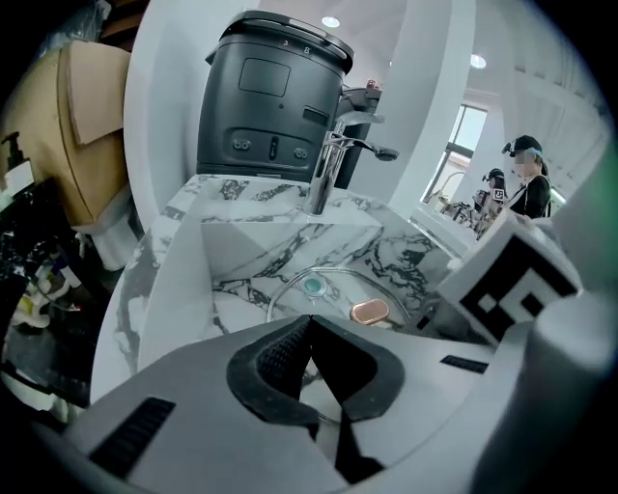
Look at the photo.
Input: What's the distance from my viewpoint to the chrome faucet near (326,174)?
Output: The depth of the chrome faucet near (326,174) is 0.240 m.
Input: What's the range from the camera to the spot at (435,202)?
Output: The range from the camera to the spot at (435,202) is 0.867 m.
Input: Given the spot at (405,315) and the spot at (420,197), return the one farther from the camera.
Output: For the spot at (405,315) versus the spot at (420,197), the deeper object is the spot at (420,197).
